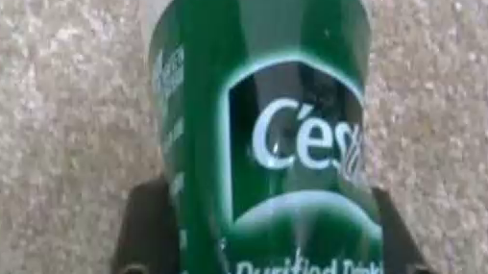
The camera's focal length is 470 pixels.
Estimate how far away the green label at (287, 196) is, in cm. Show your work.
Physical size ~ 4.0 cm
Opposite edges: (174, 203), (370, 191)
Apparent size = sqrt((370 - 174)**2 + (203 - 191)**2) = 196 px
Distance = focal length * physical size / apparent size = 470 * 4.0 / 196 = 9.6 cm
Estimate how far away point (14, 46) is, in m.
0.161
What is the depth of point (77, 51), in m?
0.158
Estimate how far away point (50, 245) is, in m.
0.141
